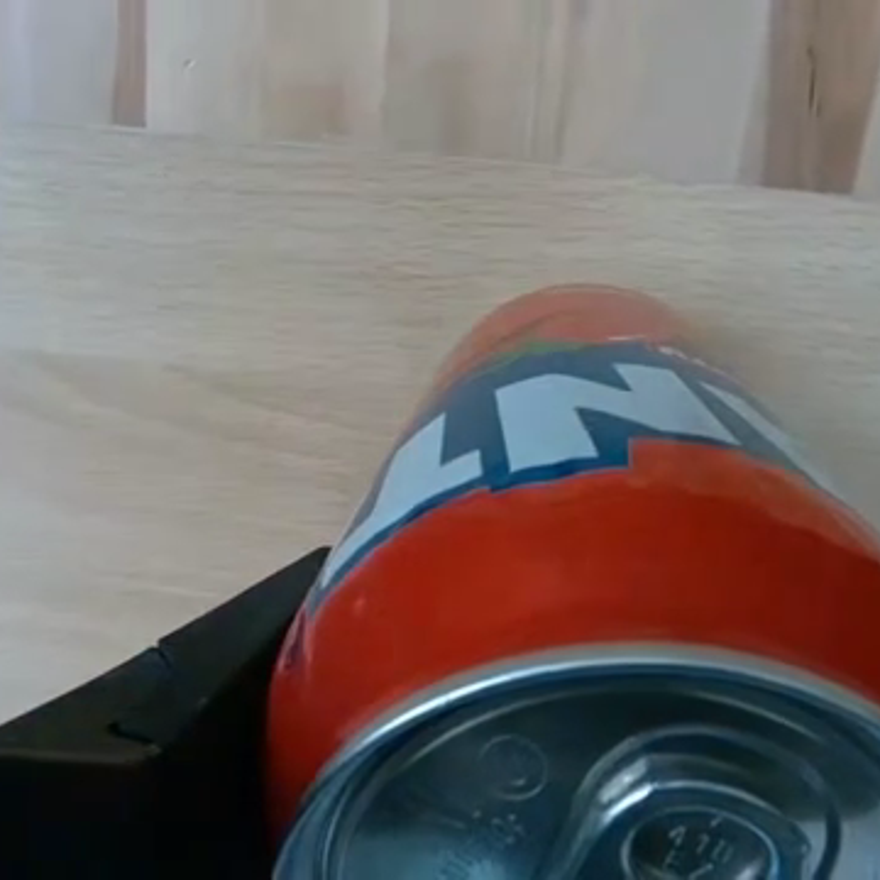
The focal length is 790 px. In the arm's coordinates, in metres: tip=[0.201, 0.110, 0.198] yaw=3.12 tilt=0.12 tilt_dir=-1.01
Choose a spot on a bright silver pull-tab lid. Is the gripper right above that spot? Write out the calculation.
Bright silver pull-tab lid: pixel (617, 766)
Going straight down, the gripper lands at: (589, 584)
Error right in the picture ≈ 0.001 m
Error up in the picture ≈ 0.008 m (measured parallel to the ground, though from here the point appears below the landing spot)
Picture right, in the arm's axes = (cos(yaw), sin(yaw)) = (cos(3.12), sin(3.12)) = (-1.000, 0.022)
Picture up, in the arm's axes = (-sin(yaw), cos(yaw)) = (-0.022, -1.000)
Move = error right × picture right + error up × picture up = 0.001 × (-1.000, 0.022) + 0.008 × (-0.022, -1.000) = (-0.001, -0.008) m
New position = tip + move = (0.201, 0.110) + (-0.001, -0.008) = (0.200, 0.102) m
Distance to move = √((-0.001)² + (-0.008)²) = 0.008 m
Lined up (within 0.02 m)? 0.008 < 0.02, so yes
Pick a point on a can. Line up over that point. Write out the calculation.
Can: pixel (622, 680)
Going straight down, the gripper lands at: (589, 584)
Error right in the picture ≈ 0.002 m
Error up in the picture ≈ 0.017 m (measured parallel to the ground, though from here the point appears below the landing spot)
Picture right, in the arm's axes = (cos(yaw), sin(yaw)) = (cos(3.12), sin(3.12)) = (-1.000, 0.022)
Picture up, in the arm's axes = (-sin(yaw), cos(yaw)) = (-0.022, -1.000)
Move = error right × picture right + error up × picture up = 0.002 × (-1.000, 0.022) + 0.017 × (-0.022, -1.000) = (-0.002, -0.017) m
New position = tip + move = (0.201, 0.110) + (-0.002, -0.017) = (0.199, 0.093) m
Distance to move = √((-0.002)² + (-0.017)²) = 0.017 m
Lined up to begin with (within 0.02 m)? 0.017 < 0.02, so yes
